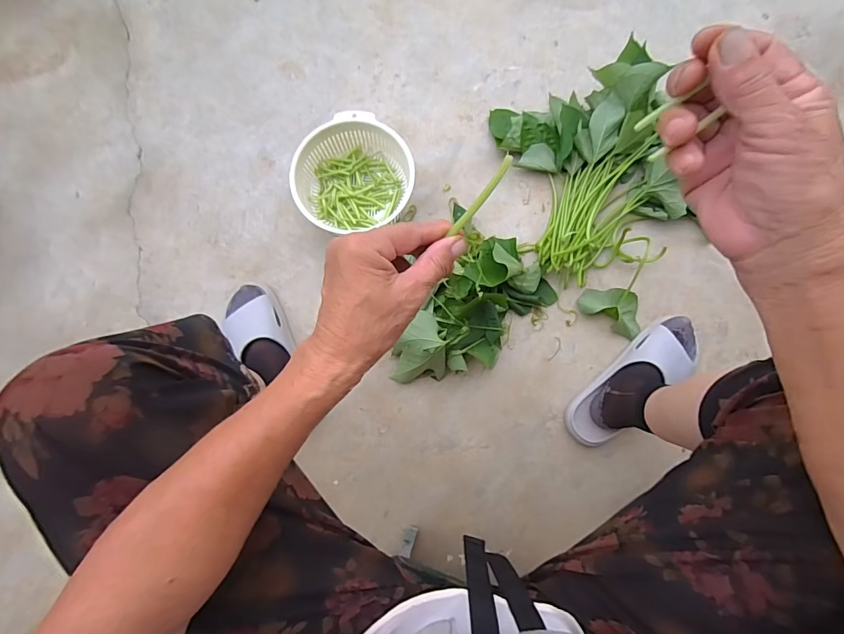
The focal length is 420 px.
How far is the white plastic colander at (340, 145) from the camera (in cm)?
75.4
